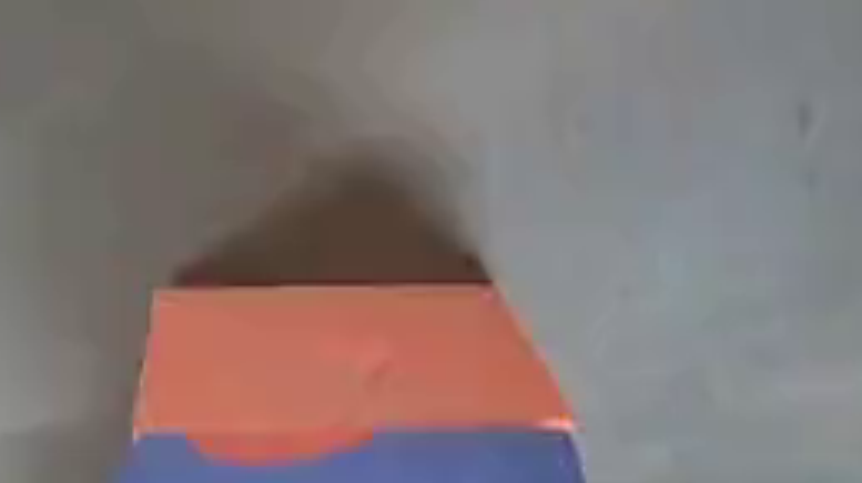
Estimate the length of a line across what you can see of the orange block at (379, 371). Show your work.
Physical size ≈ 6.0 cm
Edges: (143, 376), (546, 369)
Size in the image = √((546 − 143)² + (376 − 369)²) = 403 px
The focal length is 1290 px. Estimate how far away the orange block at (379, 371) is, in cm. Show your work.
Distance from the camera = focal length × physical size / size in the image = 1290 × 6.0 / 403 = 19.2 cm
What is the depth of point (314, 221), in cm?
23.1
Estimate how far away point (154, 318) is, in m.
0.213
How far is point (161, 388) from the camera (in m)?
0.181
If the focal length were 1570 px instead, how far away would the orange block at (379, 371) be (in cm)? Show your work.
Distance from the camera = focal length × physical size / size in the image = 1570 × 6.0 / 403 = 23.4 cm
